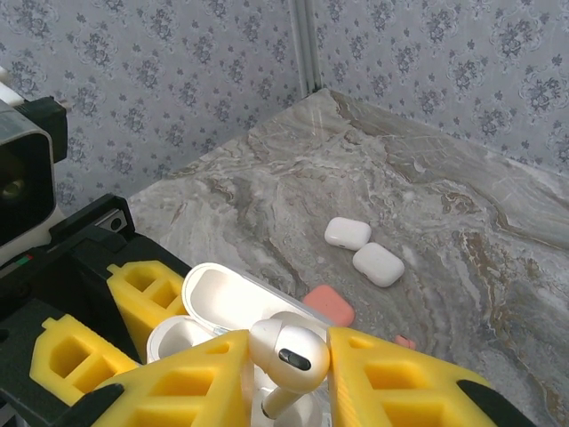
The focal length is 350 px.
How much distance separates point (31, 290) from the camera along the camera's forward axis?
0.125 metres

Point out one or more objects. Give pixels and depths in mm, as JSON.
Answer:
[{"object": "pink case", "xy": [329, 306], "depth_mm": 395}, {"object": "veined marble table", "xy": [444, 204], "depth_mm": 497}]

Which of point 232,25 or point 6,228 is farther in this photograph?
point 232,25

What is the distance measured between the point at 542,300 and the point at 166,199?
0.561 m

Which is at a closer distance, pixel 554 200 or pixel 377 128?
pixel 554 200

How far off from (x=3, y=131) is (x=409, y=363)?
0.113 metres

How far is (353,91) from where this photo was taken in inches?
30.39

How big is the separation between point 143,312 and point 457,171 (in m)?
0.533

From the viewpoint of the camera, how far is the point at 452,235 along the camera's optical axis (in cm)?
45.7

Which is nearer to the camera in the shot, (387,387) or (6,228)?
(387,387)

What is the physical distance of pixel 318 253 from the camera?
0.476 metres

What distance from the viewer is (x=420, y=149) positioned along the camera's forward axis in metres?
0.592

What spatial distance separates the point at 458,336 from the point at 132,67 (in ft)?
2.091

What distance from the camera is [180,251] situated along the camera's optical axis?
0.522 meters

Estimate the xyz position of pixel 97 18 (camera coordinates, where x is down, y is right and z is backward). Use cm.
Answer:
(-30.5, -29.4, -53.6)

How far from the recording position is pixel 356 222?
47.4 cm

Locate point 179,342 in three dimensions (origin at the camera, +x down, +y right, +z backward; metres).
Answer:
(0.043, -0.035, -0.115)

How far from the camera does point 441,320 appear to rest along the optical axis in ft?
1.248
